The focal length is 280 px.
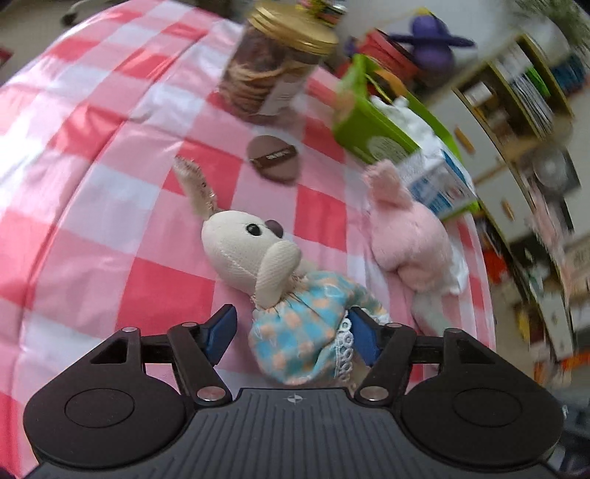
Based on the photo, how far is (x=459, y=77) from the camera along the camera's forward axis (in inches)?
28.36

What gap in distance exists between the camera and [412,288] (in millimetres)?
262

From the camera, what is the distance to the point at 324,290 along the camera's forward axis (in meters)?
0.142

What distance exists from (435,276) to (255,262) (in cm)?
17.8

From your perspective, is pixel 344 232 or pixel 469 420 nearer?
pixel 469 420

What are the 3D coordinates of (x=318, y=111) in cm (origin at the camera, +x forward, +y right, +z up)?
(31.7, 3.1, 17.3)

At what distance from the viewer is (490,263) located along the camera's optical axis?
1.187 meters

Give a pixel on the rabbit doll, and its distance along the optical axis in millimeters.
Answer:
(273, 273), 137 millimeters

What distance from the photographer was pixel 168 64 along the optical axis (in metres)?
0.222

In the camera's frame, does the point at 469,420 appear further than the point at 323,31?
No

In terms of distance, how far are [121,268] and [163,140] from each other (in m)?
0.109

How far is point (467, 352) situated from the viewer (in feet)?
0.258

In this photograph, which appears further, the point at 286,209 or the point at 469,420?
the point at 286,209

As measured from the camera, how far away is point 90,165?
0.494 ft

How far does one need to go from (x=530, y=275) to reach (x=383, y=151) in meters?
1.429

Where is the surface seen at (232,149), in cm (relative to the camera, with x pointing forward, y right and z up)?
(22.2, -5.3, 8.6)

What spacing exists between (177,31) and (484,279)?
62.9 cm

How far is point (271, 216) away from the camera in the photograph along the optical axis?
0.217 metres
